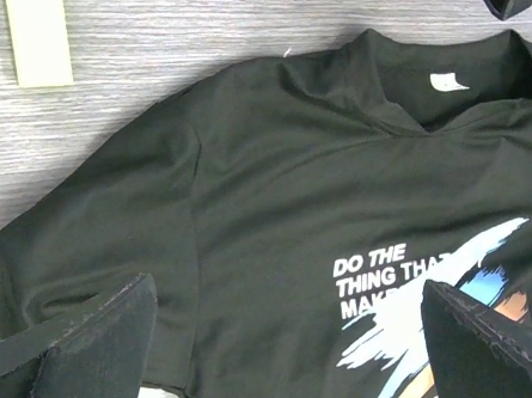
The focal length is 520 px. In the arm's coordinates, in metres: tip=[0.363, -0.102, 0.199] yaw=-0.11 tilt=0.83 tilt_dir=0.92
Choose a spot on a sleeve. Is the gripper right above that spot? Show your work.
Sleeve: pixel (106, 230)
Going straight down, the gripper lands at: (147, 206)
Gap right in the picture ≈ -0.023 m
Gap up in the picture ≈ -0.011 m
Picture right, in the arm's axes = (cos(yaw), sin(yaw)) = (cos(-0.11), sin(-0.11)) = (0.994, -0.110)
Picture up, in the arm's axes = (-sin(yaw), cos(yaw)) = (0.110, 0.994)
Move = gap right × picture right + gap up × picture up = -0.023 × (0.994, -0.110) + (-0.011) × (0.110, 0.994) = (-0.024, -0.008) m
Target = tip + move = (0.363, -0.102) + (-0.024, -0.008) = (0.339, -0.110) m
Length of the move = √((-0.024)² + (-0.008)²) = 0.025 m
Lined up (within 0.02 m)? 0.025 ≥ 0.02, so no
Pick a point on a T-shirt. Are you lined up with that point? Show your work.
T-shirt: pixel (371, 167)
Going straight down, the gripper lands at: (147, 206)
Gap right in the picture ≈ 0.168 m
Gap up in the picture ≈ 0.012 m
Picture right, in the arm's axes = (cos(yaw), sin(yaw)) = (cos(-0.11), sin(-0.11)) = (0.994, -0.110)
Picture up, in the arm's axes = (-sin(yaw), cos(yaw)) = (0.110, 0.994)
Move = gap right × picture right + gap up × picture up = 0.168 × (0.994, -0.110) + 0.012 × (0.110, 0.994) = (0.168, -0.007) m
Target = tip + move = (0.363, -0.102) + (0.168, -0.007) = (0.531, -0.109) m
Length of the move = √(0.168² + (-0.007)²) = 0.168 m
Lined up (within 0.02 m)? 0.168 ≥ 0.02, so no
